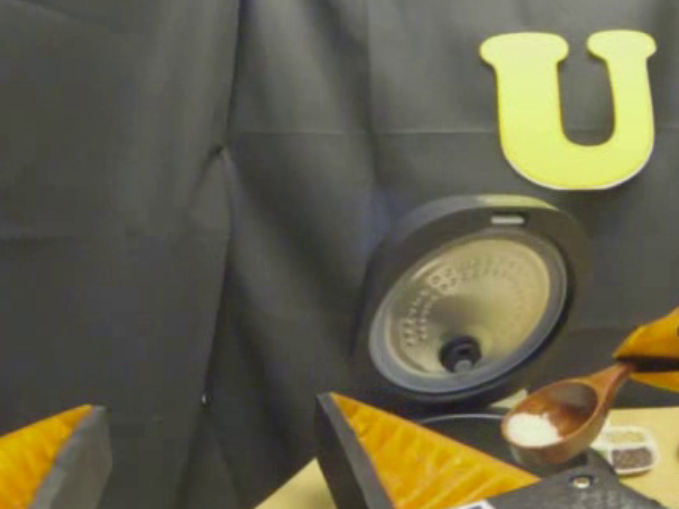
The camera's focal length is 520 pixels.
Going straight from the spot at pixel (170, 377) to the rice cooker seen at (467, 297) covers 641 millimeters.
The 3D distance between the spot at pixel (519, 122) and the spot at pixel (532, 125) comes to 25 millimeters.
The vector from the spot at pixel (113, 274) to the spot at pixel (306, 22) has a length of 727 millimeters.
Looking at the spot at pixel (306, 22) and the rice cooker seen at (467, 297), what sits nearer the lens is the rice cooker seen at (467, 297).
